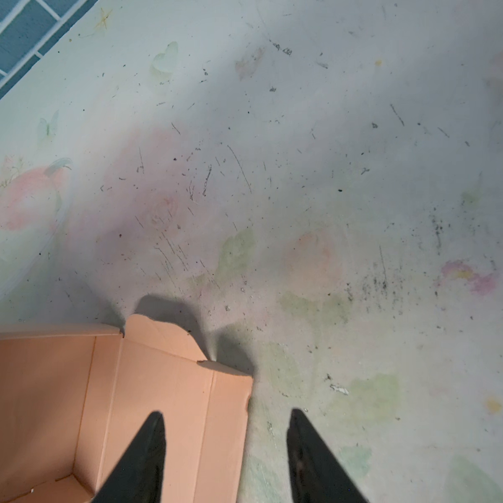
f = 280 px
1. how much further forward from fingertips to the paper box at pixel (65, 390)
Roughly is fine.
Roughly 12 centimetres ahead of the tips.
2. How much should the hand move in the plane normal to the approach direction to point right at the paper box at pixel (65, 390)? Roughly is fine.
Move the gripper 15 centimetres left and 13 centimetres down.
